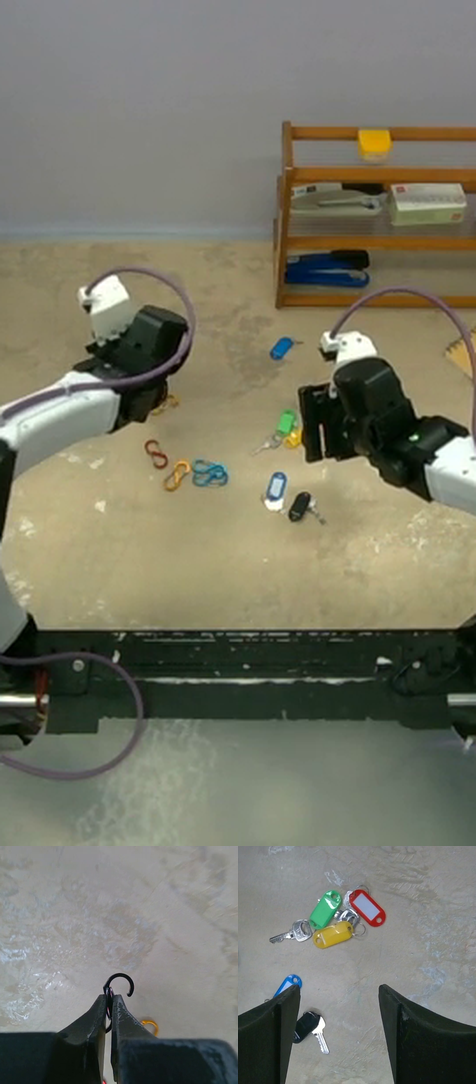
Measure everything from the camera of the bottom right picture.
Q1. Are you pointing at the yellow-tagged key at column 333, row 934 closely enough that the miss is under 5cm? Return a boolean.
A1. true

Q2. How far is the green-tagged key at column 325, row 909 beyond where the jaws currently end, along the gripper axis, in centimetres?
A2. About 11.0cm along the axis.

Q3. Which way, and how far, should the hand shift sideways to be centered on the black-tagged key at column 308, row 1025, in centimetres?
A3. Roughly 3.7cm to the left for the black-tagged key at column 308, row 1025.

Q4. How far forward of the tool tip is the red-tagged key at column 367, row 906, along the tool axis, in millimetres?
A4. Something like 109mm.

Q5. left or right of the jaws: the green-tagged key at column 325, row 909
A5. Easy: left.

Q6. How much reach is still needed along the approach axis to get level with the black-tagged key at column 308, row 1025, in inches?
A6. Around 0.4in forward.

